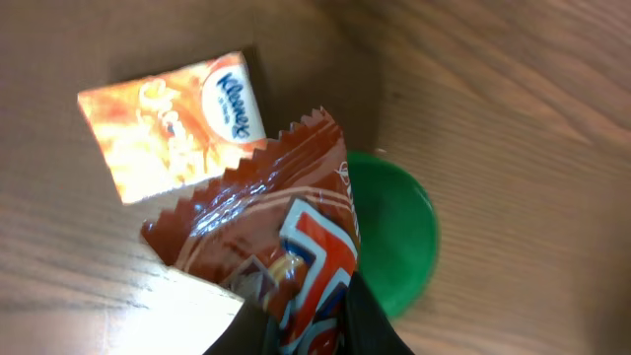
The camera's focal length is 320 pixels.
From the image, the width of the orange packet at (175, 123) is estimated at 5.1 cm.
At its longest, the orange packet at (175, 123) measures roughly 7.1 cm.
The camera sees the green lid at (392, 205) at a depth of 20.7 cm.
